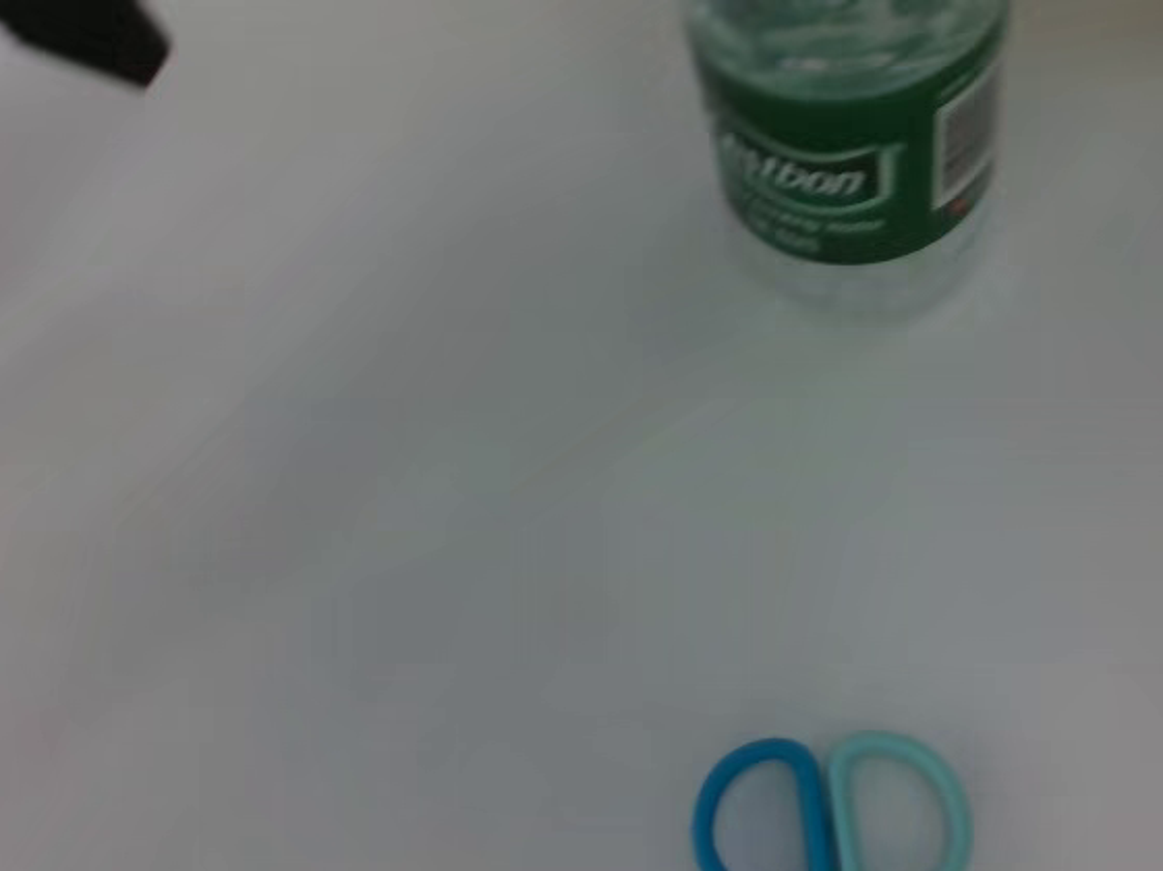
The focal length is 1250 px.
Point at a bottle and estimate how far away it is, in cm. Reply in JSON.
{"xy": [853, 108], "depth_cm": 21.6}
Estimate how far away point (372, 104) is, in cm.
34.1
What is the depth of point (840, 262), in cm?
26.0
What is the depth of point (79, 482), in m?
0.310
